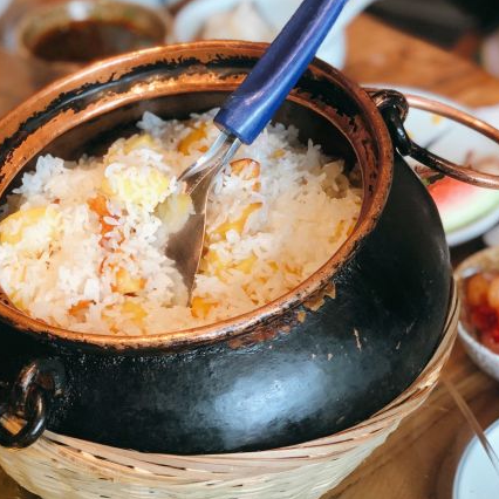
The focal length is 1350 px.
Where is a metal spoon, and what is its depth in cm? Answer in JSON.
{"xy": [268, 89], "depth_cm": 55.6}
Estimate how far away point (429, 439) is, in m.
0.625
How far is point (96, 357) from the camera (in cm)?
50.3
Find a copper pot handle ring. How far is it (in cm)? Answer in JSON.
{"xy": [438, 163], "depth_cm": 58.2}
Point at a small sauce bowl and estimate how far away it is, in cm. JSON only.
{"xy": [89, 31], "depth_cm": 89.9}
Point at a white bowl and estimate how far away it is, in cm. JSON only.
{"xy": [277, 11], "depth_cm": 89.2}
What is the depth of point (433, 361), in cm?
53.9
